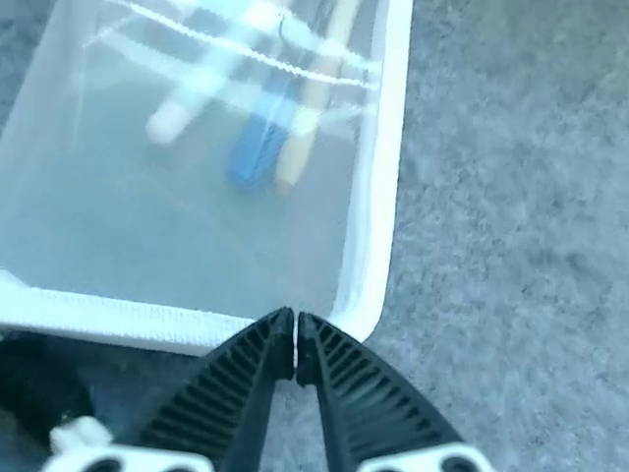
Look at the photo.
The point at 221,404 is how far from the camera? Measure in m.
I'd estimate 0.088 m.
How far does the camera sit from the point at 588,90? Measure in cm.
Somewhere near 20.3 cm.
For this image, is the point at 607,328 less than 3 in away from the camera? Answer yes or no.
no
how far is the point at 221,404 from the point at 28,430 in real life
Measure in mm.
My estimate is 79 mm.
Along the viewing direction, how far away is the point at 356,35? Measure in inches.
The depth is 7.4 in.
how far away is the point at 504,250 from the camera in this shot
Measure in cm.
Roughly 17.2 cm from the viewpoint.
